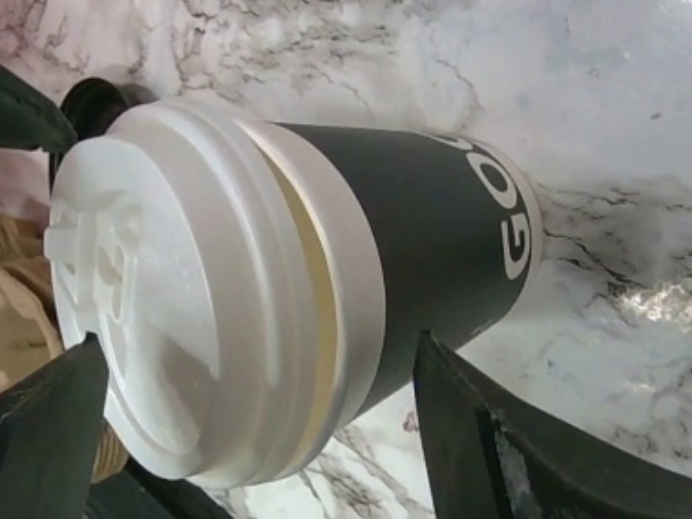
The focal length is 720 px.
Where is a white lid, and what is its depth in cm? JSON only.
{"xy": [170, 245], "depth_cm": 13.8}
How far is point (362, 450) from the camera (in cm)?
29.1
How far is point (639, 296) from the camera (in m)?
0.202
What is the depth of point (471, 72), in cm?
22.8
